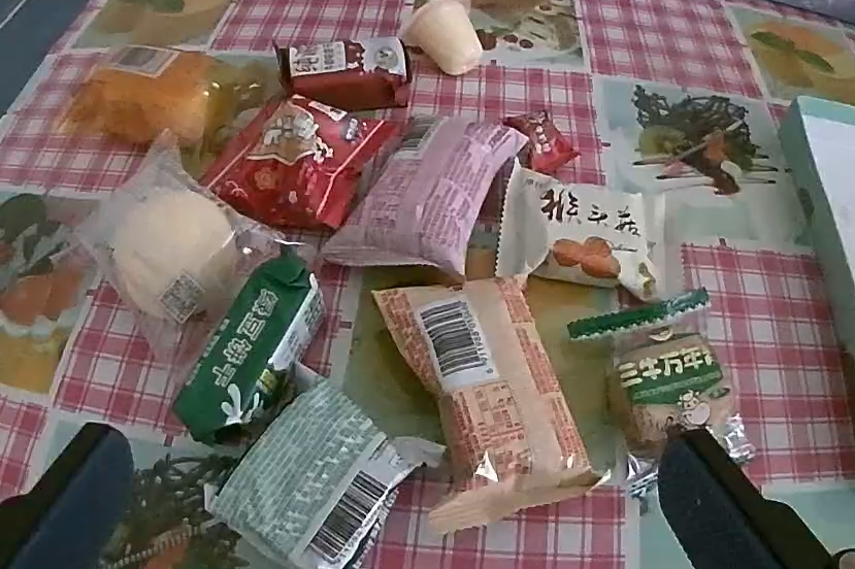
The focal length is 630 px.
Question: Direction in the image for moving the red packet seen at [290, 170] to the barcode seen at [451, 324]? Answer up or down.
Answer: down

Question: The barcode stays put; if you carried the red packet seen at [290, 170] there, would you move it right or left across the image?
Answer: right

Question: Which way does the green packet seen at [238, 379] have to go in the picture to reach the red packet seen at [290, 170]? Up or down?
Answer: up

Question: what sideways direction should the green packet seen at [238, 379] move in to be centred in the image horizontally?
Answer: right

Question: Looking from the green packet seen at [238, 379] in the image, is the pink packet seen at [417, 216] up or down?
Answer: up

Question: which direction does the green packet seen at [238, 379] need to be dragged to reach the pink packet seen at [417, 216], right or left?
Answer: right

Question: Is the green packet seen at [238, 379] less wide than 20 millimeters?
Answer: No

